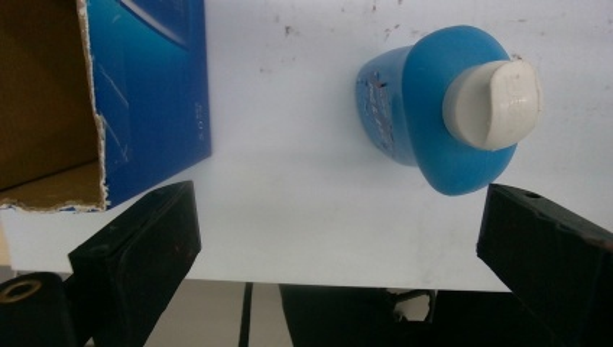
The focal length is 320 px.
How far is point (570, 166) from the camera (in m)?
0.314
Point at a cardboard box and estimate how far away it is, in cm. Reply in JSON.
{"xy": [104, 99], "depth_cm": 14.2}
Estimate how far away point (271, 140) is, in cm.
30.7
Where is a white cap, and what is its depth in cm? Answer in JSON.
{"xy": [492, 104], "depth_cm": 10.9}
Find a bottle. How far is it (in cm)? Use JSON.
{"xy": [450, 99], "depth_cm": 12.3}
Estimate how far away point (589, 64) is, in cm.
29.0
